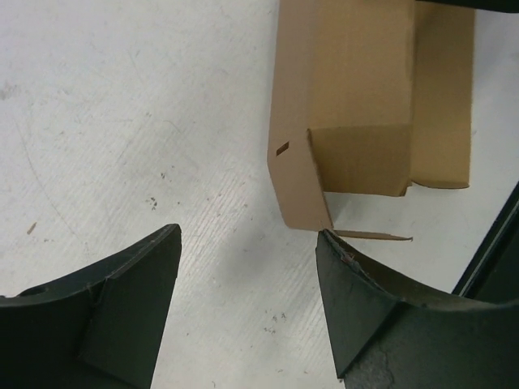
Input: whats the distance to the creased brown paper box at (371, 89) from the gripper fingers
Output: 8.7 centimeters.
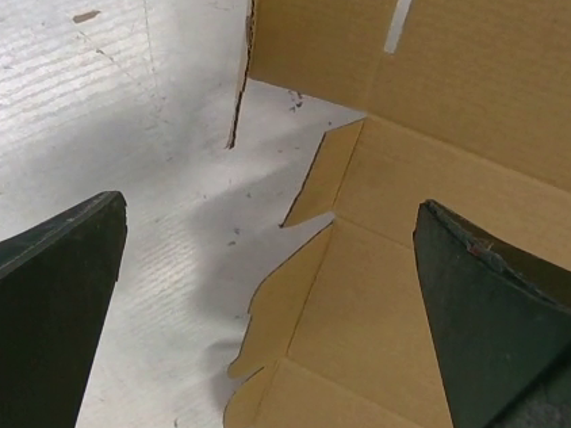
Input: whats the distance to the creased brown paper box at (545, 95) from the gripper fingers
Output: 10.5 centimeters.
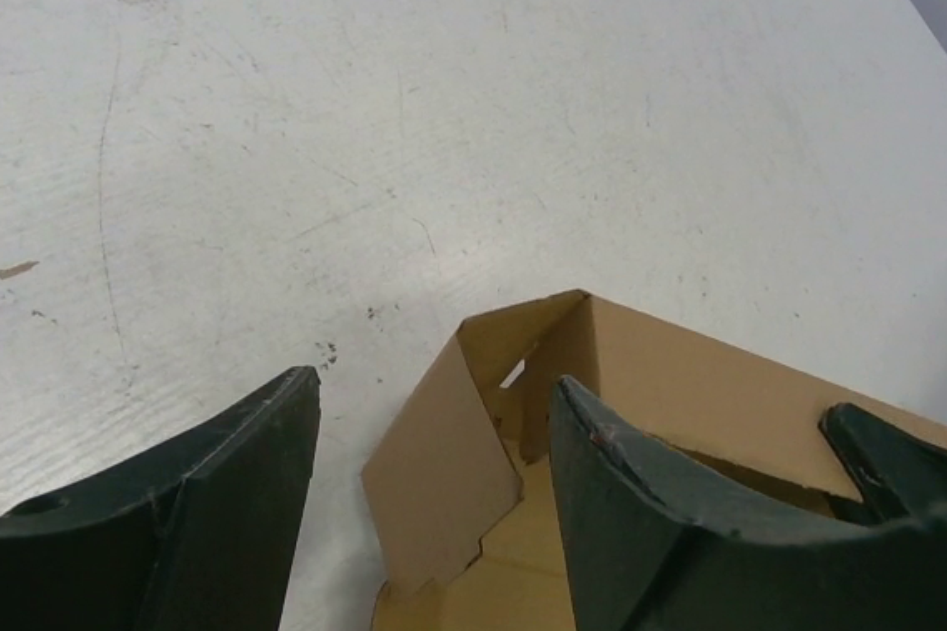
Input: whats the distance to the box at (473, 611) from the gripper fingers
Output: 13.6 centimeters.
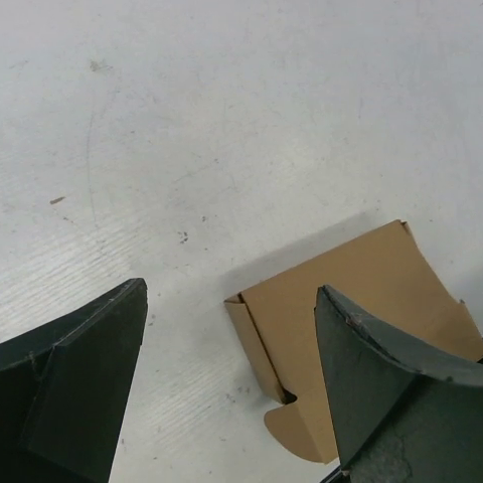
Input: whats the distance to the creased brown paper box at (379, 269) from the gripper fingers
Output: 24.1 centimeters.
